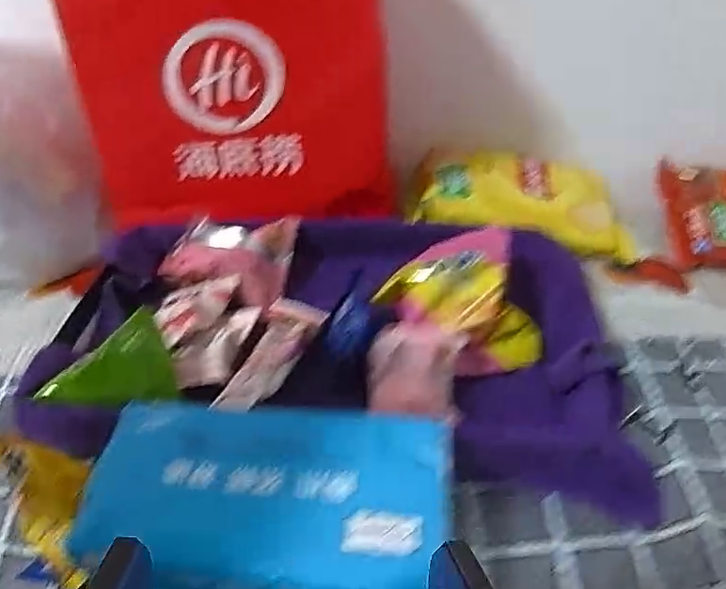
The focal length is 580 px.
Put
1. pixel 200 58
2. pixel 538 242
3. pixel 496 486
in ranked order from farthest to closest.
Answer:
pixel 538 242, pixel 200 58, pixel 496 486

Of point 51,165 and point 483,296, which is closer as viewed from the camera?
point 483,296

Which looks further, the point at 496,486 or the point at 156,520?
the point at 496,486

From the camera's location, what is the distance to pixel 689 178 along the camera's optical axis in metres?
0.486

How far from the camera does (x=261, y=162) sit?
42.3cm

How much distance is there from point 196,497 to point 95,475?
0.051 metres

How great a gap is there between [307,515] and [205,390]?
139 millimetres

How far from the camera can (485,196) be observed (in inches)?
17.98

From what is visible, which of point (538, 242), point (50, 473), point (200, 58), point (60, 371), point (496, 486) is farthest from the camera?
point (538, 242)

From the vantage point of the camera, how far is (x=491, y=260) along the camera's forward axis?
1.145 feet

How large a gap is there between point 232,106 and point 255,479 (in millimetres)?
279

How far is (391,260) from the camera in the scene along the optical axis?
44.1cm

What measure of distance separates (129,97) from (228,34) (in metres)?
0.090

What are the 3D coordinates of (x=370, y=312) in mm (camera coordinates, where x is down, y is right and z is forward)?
(10, 4, 332)

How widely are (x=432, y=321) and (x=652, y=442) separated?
0.484 feet

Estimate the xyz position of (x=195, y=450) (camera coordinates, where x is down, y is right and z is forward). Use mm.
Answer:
(66, -71, 234)

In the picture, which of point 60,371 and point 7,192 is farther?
point 7,192

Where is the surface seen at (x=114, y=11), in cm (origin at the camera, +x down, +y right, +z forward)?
(-20.8, -16.4, 35.0)

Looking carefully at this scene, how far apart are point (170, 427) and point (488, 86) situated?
40.8 centimetres

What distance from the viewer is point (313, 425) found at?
0.246 meters

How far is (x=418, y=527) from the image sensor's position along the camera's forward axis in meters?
0.207

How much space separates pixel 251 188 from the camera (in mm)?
436

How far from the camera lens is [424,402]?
0.297 meters
